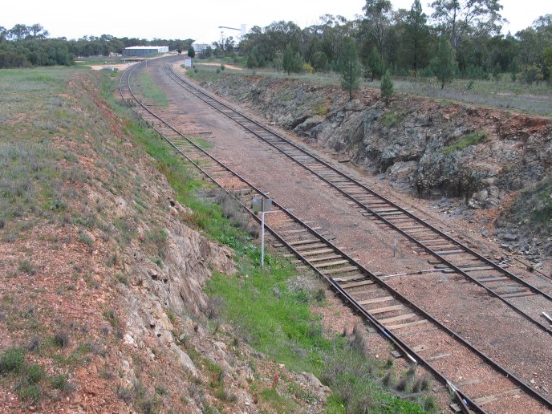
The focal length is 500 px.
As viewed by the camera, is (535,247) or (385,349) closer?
(385,349)

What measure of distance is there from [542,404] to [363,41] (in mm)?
56855

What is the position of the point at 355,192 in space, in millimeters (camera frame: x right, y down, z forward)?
(3460, -609, 21707)

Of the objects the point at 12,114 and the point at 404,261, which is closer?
the point at 404,261

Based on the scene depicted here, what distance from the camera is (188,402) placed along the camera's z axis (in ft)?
21.7

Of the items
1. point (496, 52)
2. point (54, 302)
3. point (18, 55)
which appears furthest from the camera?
point (18, 55)

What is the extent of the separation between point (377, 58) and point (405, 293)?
30905mm

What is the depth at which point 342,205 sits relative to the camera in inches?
787

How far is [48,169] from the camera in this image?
1215 centimetres

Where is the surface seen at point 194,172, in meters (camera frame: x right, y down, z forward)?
(-3.83, -1.60, 23.57)

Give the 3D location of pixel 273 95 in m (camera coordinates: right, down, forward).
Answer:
(-0.24, -9.42, 42.18)

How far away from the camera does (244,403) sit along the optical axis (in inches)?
301

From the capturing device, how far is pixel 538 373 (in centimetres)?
1051

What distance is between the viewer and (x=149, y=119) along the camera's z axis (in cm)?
3565

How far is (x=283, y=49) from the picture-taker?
260ft

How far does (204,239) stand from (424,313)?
630 centimetres

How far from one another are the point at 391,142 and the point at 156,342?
20864mm

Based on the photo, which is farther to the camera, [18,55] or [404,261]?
[18,55]

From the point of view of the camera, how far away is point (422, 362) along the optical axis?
10790mm

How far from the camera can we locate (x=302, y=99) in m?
37.9

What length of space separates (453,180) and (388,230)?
530cm

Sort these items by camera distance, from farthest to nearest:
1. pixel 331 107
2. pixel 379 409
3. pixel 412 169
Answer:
1. pixel 331 107
2. pixel 412 169
3. pixel 379 409

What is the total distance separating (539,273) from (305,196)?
30.4ft
